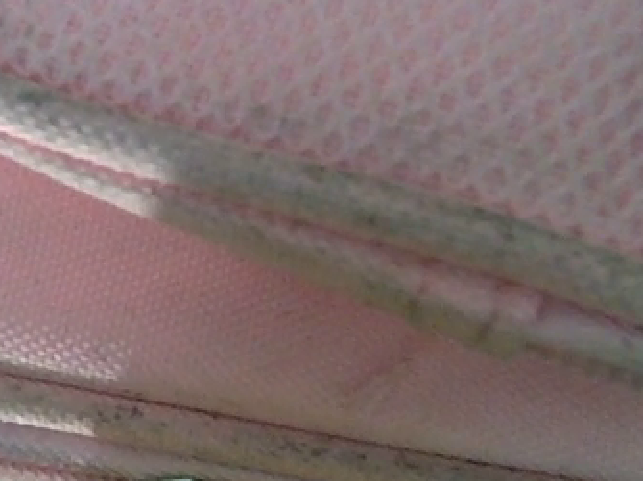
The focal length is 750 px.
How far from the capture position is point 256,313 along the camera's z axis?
0.257 feet

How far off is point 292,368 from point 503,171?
0.095 ft

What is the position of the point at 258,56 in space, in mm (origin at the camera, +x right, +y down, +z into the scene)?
(-6, -17, 67)

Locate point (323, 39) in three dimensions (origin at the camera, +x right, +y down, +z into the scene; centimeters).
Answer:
(0.0, -1.8, 6.7)

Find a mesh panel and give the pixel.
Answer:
[263, 2]

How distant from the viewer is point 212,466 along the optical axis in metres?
0.080

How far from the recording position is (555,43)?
70 millimetres

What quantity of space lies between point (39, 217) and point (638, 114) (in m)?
0.059

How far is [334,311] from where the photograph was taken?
0.256ft

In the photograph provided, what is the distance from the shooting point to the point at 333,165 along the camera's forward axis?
69 mm

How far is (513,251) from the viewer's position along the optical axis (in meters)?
0.069

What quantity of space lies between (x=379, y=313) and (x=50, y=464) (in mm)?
40

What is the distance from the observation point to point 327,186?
6.7 cm

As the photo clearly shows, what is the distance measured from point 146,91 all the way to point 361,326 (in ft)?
0.105

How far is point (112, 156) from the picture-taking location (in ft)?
0.217
